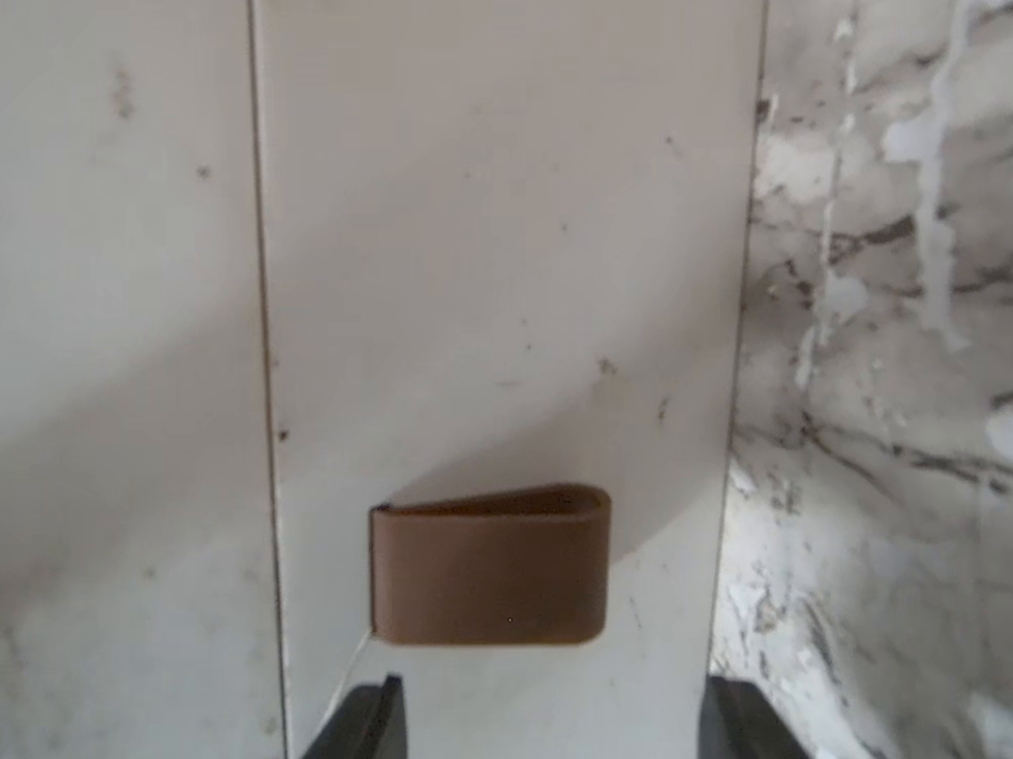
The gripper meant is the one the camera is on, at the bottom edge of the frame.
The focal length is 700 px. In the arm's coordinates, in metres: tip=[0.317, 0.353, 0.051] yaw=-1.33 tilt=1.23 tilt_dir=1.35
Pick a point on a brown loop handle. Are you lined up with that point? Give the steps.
Brown loop handle: at (492, 567)
Spot straight below the gripper: (535, 728)
Gap right in the picture ~ -0.010 m
Gap up in the picture ~ 0.018 m
Picture right, in the arm's axes = (cos(yaw), sin(yaw)) = (cos(-1.33), sin(-1.33)) = (0.238, -0.971)
Picture up, in the arm's axes = (-sin(yaw), cos(yaw)) = (0.971, 0.238)
Move = gap right * picture right + gap up * picture up = -0.010 * (0.238, -0.971) + 0.018 * (0.971, 0.238) = (0.015, 0.014) m
Goal = tip + move = (0.317, 0.353) + (0.015, 0.014) = (0.332, 0.367) m
Distance to move = sqrt(0.015**2 + 0.014**2) = 0.021 m
Lined up (within 0.02 m)? 0.021 >= 0.02, so no
